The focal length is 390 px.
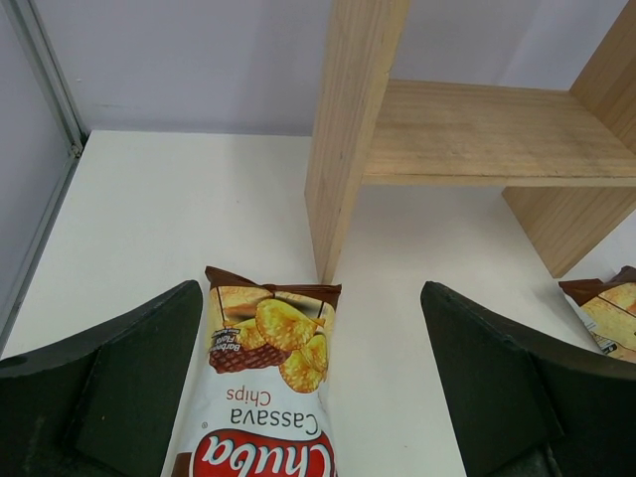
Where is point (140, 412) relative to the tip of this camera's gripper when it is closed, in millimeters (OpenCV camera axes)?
(-43, 24, -52)

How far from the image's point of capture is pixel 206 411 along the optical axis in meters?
0.360

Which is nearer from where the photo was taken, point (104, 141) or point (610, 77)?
point (610, 77)

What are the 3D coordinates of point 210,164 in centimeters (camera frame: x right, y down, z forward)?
(-19.5, -13.9, 68.9)

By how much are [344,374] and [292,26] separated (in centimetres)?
53.8

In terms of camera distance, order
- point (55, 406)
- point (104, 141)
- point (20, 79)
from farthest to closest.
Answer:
point (104, 141) > point (20, 79) > point (55, 406)

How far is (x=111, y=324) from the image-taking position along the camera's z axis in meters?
0.099

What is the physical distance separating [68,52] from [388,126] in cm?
53.5

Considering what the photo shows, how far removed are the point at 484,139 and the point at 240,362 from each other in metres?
0.375

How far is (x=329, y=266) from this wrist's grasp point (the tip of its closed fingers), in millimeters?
360

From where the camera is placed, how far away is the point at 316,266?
57.0 cm

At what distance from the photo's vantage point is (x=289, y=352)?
40.5 cm

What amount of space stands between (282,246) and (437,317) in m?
0.466

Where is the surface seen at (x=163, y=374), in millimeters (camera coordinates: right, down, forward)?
(-45, 38, 111)

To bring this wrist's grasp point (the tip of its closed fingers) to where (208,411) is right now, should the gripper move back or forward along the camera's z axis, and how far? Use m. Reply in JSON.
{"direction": "forward", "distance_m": 0.210}

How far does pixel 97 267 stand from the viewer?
0.526 meters

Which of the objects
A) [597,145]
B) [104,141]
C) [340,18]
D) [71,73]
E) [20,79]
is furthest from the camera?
[104,141]

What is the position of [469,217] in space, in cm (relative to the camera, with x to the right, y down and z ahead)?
(26.8, -4.5, 68.9)

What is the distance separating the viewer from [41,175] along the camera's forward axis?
0.611m

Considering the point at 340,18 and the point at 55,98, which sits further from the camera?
the point at 55,98

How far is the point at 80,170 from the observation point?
0.640 metres

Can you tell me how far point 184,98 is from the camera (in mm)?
696

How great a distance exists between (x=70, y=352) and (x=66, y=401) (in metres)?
0.014

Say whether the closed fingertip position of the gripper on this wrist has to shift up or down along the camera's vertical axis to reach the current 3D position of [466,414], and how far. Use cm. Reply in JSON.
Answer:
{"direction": "down", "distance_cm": 3.0}

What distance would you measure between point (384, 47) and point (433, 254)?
393 millimetres

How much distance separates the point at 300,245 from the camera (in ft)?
1.956

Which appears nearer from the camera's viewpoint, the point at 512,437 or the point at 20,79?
the point at 512,437
